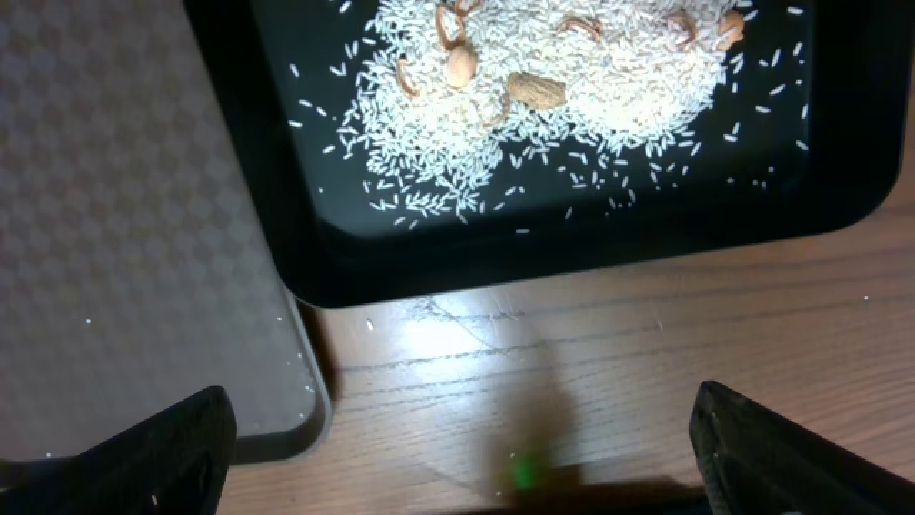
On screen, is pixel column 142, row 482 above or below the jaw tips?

below

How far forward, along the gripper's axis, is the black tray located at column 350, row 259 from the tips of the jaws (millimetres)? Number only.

163

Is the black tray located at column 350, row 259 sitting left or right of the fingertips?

left

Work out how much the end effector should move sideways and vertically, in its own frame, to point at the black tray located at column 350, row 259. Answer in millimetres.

left 58, then down 39

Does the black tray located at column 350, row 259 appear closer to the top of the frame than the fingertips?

yes

